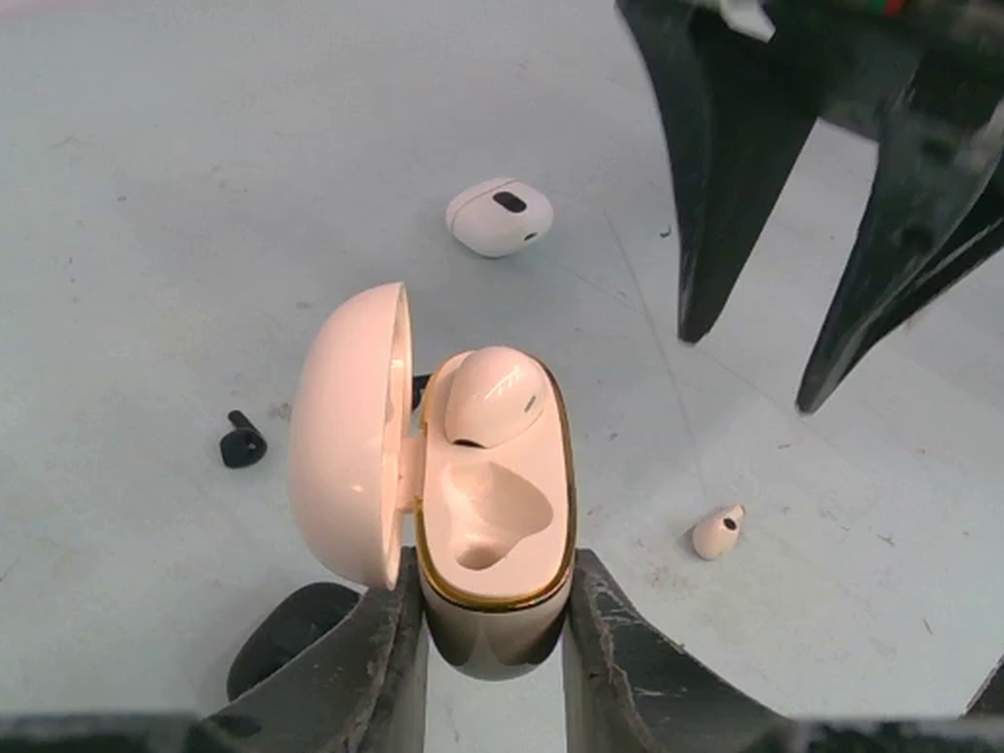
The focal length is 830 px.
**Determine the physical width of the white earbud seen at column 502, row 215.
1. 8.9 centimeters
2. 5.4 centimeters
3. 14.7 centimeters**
2

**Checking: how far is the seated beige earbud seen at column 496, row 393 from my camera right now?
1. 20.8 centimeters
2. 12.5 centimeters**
2

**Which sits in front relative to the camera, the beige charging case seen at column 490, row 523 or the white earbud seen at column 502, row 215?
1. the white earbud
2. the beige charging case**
2

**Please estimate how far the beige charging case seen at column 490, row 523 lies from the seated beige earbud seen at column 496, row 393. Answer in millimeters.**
20 millimeters

